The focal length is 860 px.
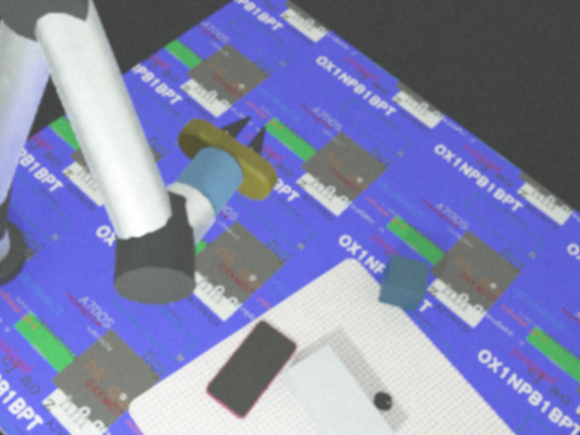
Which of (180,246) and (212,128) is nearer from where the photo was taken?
(180,246)

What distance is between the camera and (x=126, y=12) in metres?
2.752

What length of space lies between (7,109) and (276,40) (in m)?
0.792

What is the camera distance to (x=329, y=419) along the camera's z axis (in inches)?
47.70

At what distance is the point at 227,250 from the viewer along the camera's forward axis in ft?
4.515

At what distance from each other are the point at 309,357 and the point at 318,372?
1.01 inches

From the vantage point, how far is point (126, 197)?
2.822 ft

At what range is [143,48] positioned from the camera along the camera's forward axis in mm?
2685

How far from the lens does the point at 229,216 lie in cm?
141.2

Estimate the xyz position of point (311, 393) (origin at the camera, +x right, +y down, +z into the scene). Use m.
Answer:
(0.030, 0.249, 1.227)

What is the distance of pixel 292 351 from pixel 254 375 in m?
0.072

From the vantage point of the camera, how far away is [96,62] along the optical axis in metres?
0.827

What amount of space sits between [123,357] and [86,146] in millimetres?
484

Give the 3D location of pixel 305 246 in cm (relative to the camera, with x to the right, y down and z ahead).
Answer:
(2.4, 4.7, 140.9)

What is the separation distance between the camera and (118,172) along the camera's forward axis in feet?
2.797
